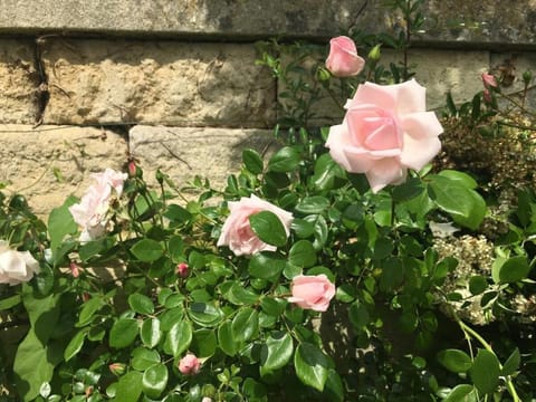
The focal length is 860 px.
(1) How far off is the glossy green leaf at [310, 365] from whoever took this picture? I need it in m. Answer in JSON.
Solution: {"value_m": 0.840}
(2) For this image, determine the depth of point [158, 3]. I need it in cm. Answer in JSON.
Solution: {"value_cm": 115.3}
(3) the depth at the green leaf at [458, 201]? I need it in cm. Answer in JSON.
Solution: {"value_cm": 77.9}
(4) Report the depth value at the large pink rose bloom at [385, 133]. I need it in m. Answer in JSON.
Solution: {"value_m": 0.730}
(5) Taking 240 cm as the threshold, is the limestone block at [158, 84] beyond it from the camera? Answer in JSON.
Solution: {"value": false}
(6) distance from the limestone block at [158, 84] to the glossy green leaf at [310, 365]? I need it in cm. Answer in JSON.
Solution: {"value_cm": 52.1}
